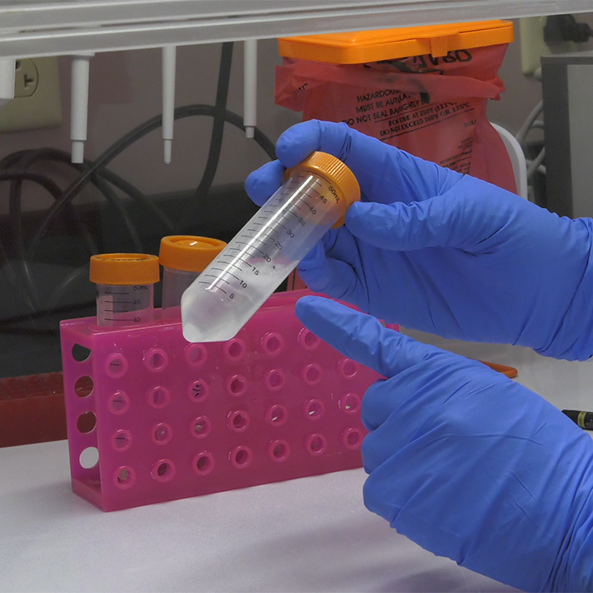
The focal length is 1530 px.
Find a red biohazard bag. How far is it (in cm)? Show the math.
Position in the image: (408, 90)
Edge pixels: (284, 61), (484, 108)
Apparent span = sqrt((484 - 284)^2 + (108 - 61)^2) = 205 px
Physical span ≈ 13.2 cm
Depth = focal length * physical span / apparent span = 1530 * 13.2 / 205 = 98.5 cm
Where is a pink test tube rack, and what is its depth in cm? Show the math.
Position in the image: (206, 407)
Edge pixels: (67, 416), (377, 378)
Apparent span = sqrt((377 - 67)^2 + (416 - 378)^2) = 312 px
Physical span ≈ 17.2 cm
Depth = focal length * physical span / apparent span = 1530 * 17.2 / 312 = 84.3 cm
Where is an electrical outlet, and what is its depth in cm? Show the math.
Position in the image: (32, 97)
Edge pixels: (20, 131), (47, 57)
Apparent span = sqrt((47 - 20)^2 + (131 - 57)^2) = 79 px
Physical span ≈ 5.3 cm
Depth = focal length * physical span / apparent span = 1530 * 5.3 / 79 = 102.6 cm
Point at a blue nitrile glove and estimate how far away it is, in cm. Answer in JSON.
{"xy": [457, 252], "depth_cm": 85.3}
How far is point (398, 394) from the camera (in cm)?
75.9
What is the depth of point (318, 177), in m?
0.76
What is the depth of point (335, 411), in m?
0.87
